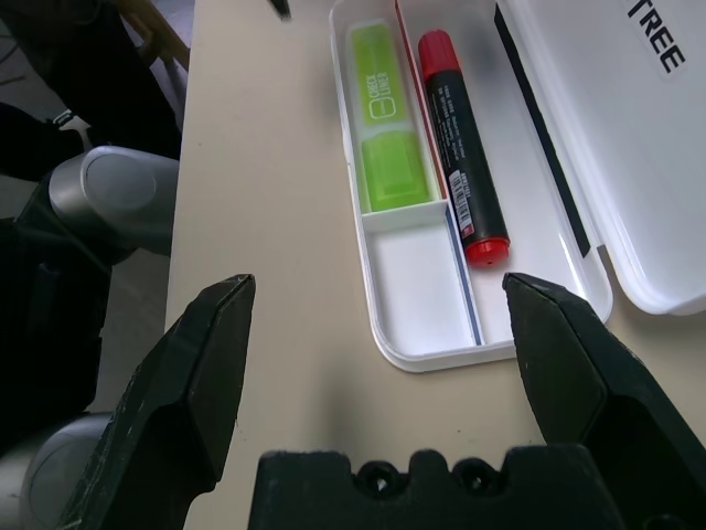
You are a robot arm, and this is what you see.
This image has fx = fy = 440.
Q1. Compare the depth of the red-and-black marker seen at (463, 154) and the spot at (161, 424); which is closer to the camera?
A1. The spot at (161, 424).

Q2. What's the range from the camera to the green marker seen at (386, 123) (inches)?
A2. Around 7.6 inches.

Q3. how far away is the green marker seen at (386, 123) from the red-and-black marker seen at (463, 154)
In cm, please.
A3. Roughly 3.8 centimeters.

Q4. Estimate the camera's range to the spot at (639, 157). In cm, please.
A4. Depth: 14.5 centimeters.

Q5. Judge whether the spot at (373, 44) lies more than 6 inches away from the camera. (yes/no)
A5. Yes.

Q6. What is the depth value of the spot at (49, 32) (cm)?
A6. The camera is 58.1 centimeters from the spot at (49, 32).

